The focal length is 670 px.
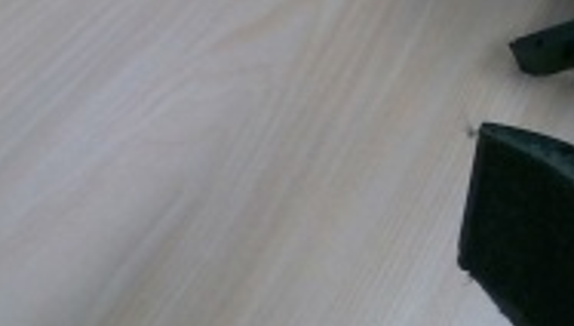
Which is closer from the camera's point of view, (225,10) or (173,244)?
(173,244)

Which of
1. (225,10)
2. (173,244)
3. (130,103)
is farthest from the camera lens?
(225,10)

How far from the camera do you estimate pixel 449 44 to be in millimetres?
324

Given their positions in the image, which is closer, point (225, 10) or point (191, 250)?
point (191, 250)

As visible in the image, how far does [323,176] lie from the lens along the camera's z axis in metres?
0.269

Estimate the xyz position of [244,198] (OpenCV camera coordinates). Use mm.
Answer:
(-17, 13, 254)

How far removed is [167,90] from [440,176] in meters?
0.115

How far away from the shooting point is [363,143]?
0.928ft

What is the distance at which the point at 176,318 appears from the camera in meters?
0.225

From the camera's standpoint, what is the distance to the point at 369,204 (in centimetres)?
26.9

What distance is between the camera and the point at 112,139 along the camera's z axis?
250 mm

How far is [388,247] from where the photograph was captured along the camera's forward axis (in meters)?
0.263

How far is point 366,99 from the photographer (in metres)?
0.294

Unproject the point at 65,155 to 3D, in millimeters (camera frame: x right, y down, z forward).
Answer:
(-83, -3, 241)

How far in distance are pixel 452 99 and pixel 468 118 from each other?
0.010 meters

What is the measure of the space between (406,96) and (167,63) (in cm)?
10.4

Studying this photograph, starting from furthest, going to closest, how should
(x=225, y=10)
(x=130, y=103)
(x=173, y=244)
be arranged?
(x=225, y=10), (x=130, y=103), (x=173, y=244)

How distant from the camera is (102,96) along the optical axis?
0.844ft

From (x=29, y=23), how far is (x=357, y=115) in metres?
0.143

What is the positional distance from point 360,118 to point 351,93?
13 mm

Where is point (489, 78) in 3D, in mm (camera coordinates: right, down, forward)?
(88, -38, 319)

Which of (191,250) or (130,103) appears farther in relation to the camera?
(130,103)

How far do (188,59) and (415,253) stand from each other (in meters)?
0.117
